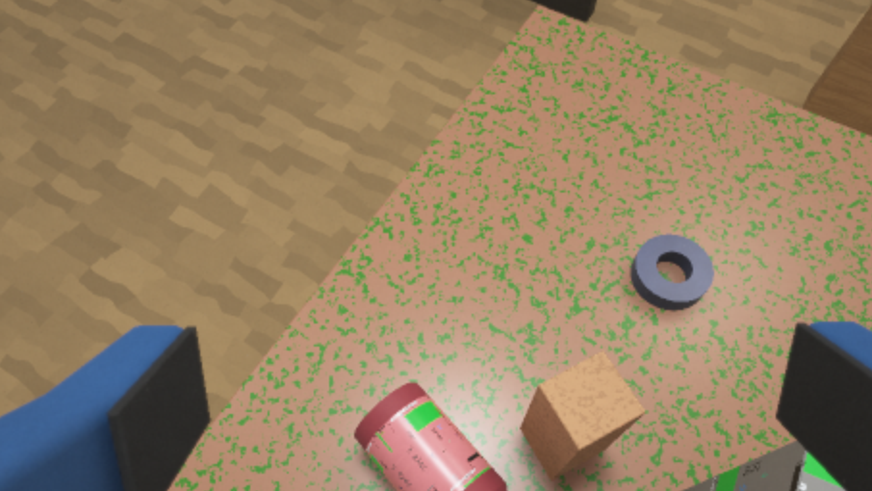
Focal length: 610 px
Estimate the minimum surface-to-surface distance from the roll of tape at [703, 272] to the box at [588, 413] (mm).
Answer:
about 119 mm
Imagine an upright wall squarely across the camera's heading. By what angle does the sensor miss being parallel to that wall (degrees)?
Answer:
about 60°
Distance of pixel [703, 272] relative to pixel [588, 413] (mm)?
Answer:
about 230 mm
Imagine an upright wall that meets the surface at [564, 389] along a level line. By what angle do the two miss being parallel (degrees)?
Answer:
about 90°
